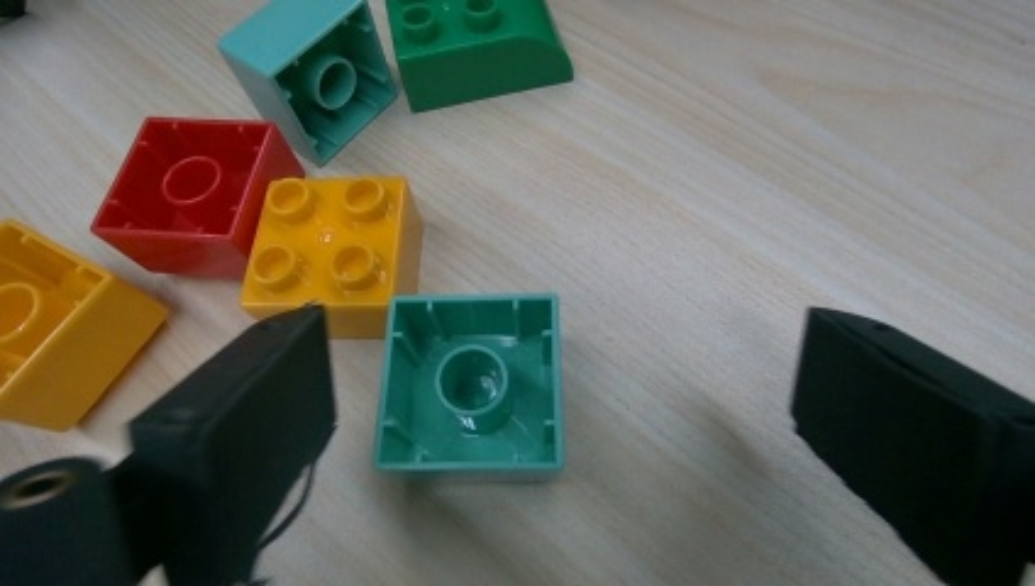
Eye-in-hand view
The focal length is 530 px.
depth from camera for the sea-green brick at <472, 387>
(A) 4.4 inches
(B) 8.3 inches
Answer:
(A) 4.4 inches
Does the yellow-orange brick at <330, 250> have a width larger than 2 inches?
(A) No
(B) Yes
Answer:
(A) No
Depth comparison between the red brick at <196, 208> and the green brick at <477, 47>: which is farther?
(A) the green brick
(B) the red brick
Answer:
(A) the green brick
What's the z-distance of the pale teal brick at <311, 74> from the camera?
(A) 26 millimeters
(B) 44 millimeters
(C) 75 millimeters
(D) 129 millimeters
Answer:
(D) 129 millimeters
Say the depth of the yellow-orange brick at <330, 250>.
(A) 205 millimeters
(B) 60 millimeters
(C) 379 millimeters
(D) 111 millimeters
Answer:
(D) 111 millimeters
